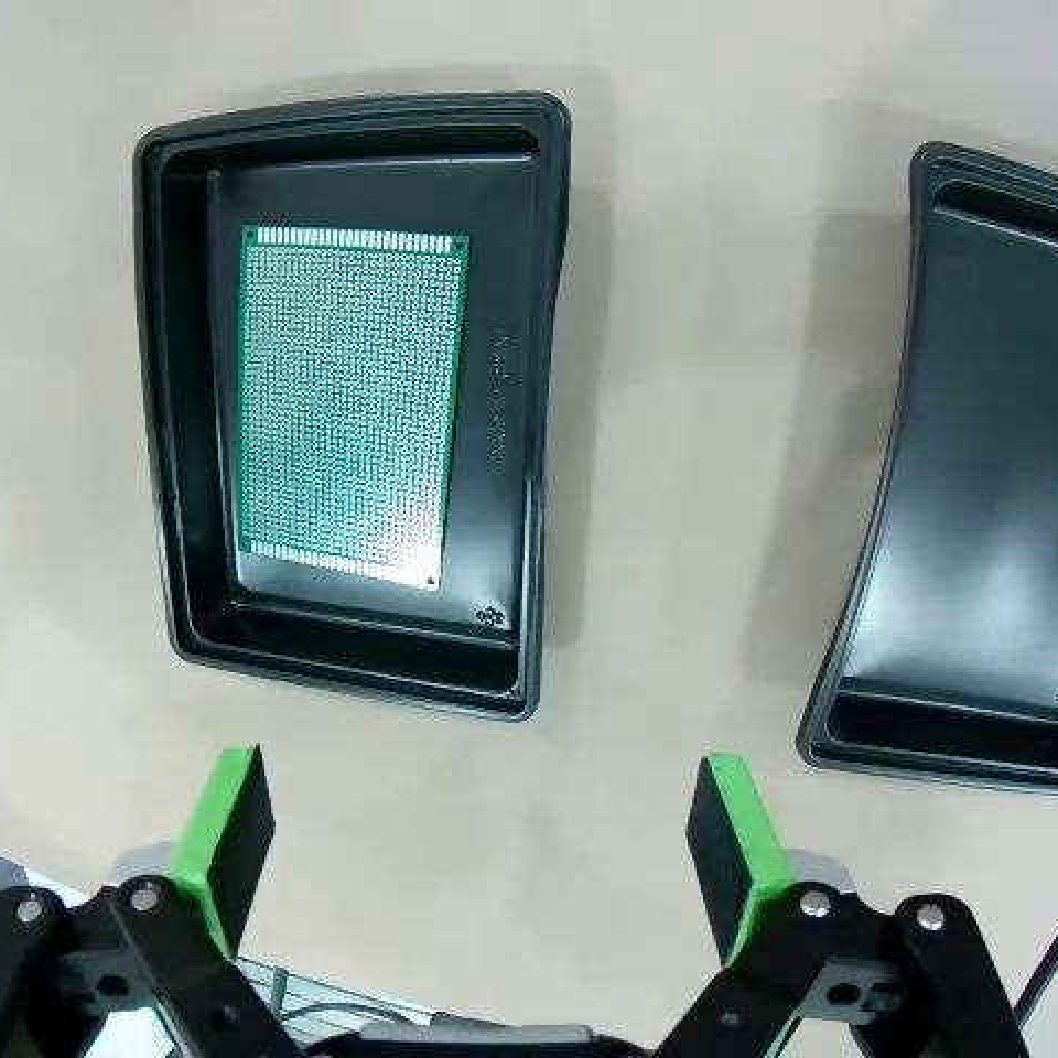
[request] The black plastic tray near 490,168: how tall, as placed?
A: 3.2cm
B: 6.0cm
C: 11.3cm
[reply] A
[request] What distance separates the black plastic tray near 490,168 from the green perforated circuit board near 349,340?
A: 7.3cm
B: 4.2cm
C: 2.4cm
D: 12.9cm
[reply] A
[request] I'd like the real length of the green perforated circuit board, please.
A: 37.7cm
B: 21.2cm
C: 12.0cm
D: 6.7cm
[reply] C
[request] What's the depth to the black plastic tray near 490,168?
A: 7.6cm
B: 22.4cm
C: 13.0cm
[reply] B
